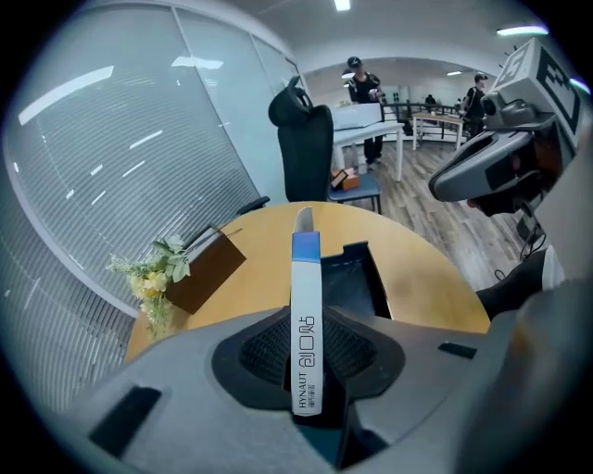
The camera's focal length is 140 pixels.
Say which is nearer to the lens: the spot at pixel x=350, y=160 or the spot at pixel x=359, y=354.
the spot at pixel x=359, y=354
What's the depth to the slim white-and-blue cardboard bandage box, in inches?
approximately 3.9 inches
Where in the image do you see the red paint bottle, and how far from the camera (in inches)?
not in frame
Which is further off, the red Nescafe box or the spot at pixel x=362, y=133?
no red Nescafe box in view
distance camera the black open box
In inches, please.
approximately 8.8 inches
